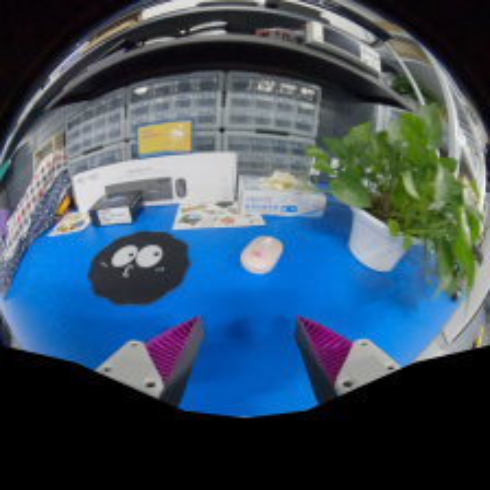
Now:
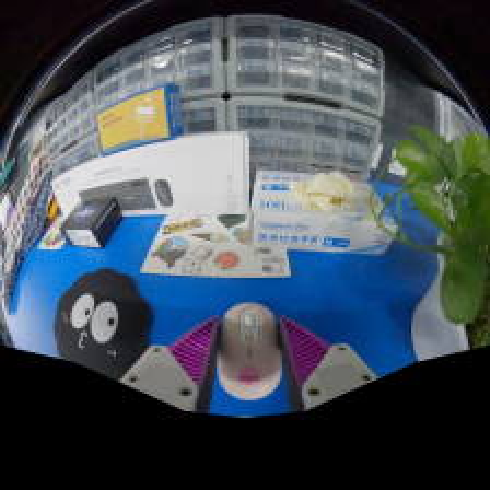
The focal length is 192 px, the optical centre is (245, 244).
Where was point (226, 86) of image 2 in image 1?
[222, 123]
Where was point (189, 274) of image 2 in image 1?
[206, 227]
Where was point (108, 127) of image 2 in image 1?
[146, 139]
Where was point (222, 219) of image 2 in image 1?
[218, 204]
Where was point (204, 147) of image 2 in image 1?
[211, 159]
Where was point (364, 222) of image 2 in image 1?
[304, 195]
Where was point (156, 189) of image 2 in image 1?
[176, 185]
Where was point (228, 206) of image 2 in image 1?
[222, 196]
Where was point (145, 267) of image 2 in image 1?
[175, 227]
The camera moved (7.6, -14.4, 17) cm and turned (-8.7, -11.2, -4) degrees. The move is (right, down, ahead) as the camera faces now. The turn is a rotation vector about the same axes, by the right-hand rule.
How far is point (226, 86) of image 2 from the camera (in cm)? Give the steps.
Same point in image 1: (222, 123)
Lens distortion: too large to triangulate
Estimated depth ≈ 22.7 cm
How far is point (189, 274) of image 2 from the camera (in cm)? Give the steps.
Same point in image 1: (206, 227)
Lens distortion: small
Without the rotation = (206, 227) rotated by (8.7, 11.2, 4) degrees = (246, 196)
Parallax in y = 196 - 274 = -78 px
Pixels from centre = 196 - 244 = -48 px
Depth = (focal length * move down - pixels from centre * move ahead) / parallax = (192 * (-14.4) - (-48) * 17) / (-78) = (-2764.8 - (-816)) / (-78) = -1948.8 / (-78) = 25.0 cm
